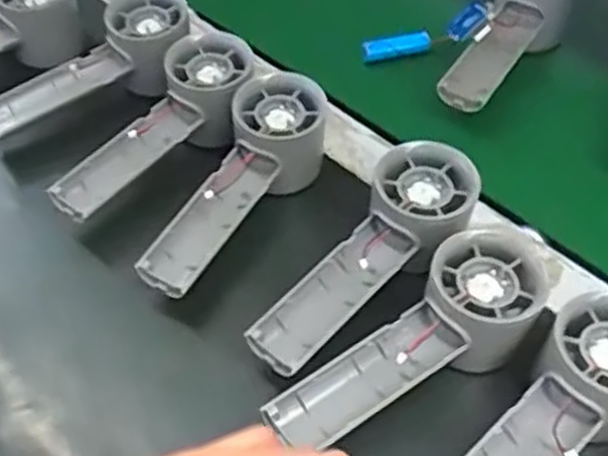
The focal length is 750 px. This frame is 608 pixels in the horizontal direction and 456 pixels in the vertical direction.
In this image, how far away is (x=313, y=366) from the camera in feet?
1.239

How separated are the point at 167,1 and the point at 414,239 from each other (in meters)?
0.236

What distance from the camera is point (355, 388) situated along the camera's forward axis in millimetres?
378

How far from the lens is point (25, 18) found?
51.6 centimetres

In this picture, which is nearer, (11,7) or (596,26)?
(11,7)

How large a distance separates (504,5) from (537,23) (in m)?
0.030

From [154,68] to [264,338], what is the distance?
218 mm

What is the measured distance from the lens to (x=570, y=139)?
61.4cm

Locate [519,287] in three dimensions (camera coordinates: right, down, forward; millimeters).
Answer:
(108, 30, 390)

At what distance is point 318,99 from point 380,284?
0.125 meters

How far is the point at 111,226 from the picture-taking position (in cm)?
47.4

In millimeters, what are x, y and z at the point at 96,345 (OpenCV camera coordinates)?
(-140, 79, 492)

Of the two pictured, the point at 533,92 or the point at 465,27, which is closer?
the point at 465,27

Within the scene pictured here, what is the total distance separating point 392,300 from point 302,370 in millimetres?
64

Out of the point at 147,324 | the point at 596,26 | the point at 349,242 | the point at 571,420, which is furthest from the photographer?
the point at 596,26

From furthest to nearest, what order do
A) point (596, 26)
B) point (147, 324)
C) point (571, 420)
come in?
point (596, 26)
point (147, 324)
point (571, 420)

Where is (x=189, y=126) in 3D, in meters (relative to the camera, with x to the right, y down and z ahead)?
(-0.074, -0.065, 0.478)

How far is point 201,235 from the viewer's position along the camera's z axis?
0.431 metres

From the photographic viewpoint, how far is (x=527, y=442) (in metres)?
0.362

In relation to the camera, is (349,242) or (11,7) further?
(11,7)

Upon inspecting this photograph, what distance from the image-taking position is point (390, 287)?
0.412m

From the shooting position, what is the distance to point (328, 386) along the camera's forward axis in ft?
1.229

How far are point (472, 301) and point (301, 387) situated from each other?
3.84 inches
